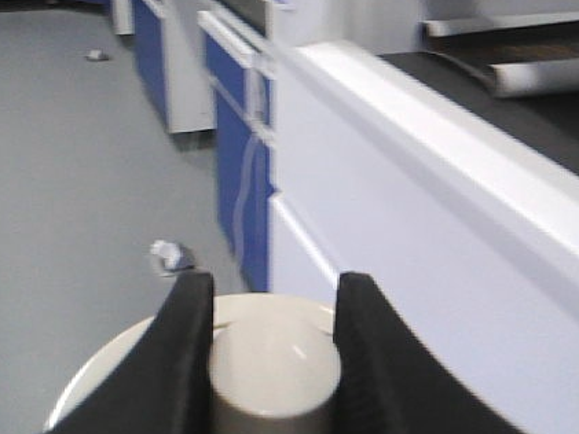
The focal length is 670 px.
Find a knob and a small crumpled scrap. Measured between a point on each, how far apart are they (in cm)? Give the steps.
Knob: pixel (270, 400), depth: about 9.5 cm
Small crumpled scrap: pixel (169, 256), depth: about 181.4 cm
Offset in the image plane: about 37.4 cm
Depth offset = 181.4 - 9.5 = 171.9 cm
Total distance = sqrt(offset in the image plane^2 + depth offset^2) = sqrt(37.4^2 + 171.9^2) = 175.9 cm
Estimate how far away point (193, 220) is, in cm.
203.8
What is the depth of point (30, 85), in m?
3.055
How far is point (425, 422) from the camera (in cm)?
7.9
